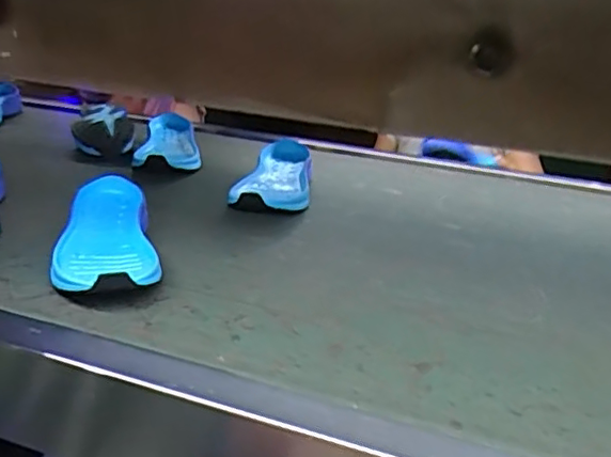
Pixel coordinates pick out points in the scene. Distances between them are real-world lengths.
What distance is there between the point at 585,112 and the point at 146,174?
792mm

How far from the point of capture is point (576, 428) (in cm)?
44.9

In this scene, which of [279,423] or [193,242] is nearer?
[279,423]

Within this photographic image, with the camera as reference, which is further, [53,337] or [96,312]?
[96,312]

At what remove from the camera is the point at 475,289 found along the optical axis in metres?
0.652

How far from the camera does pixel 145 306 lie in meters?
0.572

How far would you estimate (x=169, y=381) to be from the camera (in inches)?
17.89

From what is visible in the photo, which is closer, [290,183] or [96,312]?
[96,312]

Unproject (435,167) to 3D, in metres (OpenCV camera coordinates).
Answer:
(0.230, -0.109, 1.134)

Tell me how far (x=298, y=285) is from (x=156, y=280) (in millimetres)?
139

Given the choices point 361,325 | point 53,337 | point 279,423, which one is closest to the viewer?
point 279,423

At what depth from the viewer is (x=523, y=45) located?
207 millimetres

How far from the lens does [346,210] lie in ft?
2.835

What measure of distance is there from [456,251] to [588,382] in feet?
0.857

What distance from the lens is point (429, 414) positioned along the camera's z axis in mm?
453

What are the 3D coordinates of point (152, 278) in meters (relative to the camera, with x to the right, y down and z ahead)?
(-0.138, 0.045, 0.576)

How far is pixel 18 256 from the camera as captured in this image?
646mm

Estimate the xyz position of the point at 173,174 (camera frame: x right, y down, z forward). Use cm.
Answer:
(-19.5, -8.0, 94.4)

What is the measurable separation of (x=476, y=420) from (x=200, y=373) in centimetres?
20.1

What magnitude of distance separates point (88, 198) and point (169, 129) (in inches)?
15.38

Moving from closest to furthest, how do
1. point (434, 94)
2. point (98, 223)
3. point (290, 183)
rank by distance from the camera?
1. point (434, 94)
2. point (98, 223)
3. point (290, 183)

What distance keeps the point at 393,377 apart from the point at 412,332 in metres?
0.076

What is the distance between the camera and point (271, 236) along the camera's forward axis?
0.770 m
